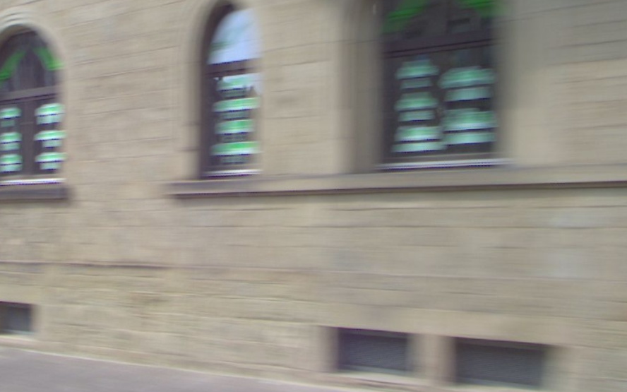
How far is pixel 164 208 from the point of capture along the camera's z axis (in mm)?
7025

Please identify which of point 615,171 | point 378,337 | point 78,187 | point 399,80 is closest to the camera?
point 615,171

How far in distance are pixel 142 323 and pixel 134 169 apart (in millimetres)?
1558

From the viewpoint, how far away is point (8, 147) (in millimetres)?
8246

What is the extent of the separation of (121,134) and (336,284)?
9.25 ft

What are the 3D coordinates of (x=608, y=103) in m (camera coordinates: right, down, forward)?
(2.13, -0.65, 5.66)

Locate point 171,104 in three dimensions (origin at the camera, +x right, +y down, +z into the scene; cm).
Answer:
(-146, -91, 705)

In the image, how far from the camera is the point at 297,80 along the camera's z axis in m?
6.54

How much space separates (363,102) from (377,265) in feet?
4.61

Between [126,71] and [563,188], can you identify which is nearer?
[563,188]

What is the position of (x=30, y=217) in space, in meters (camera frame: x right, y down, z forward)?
(-3.32, 0.24, 7.72)

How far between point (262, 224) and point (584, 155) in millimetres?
2706

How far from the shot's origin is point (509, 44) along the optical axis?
6.10 meters

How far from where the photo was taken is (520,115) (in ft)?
19.7

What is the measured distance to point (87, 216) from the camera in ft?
24.3

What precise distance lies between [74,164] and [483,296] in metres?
4.46

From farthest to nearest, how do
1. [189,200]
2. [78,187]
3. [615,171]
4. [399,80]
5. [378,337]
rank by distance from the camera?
[399,80] → [78,187] → [189,200] → [378,337] → [615,171]

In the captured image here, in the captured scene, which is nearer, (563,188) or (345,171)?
(563,188)

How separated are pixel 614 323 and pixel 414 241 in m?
1.53

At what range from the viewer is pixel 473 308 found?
19.3 ft

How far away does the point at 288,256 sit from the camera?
652 centimetres

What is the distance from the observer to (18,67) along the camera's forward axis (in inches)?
394

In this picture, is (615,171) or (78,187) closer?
(615,171)
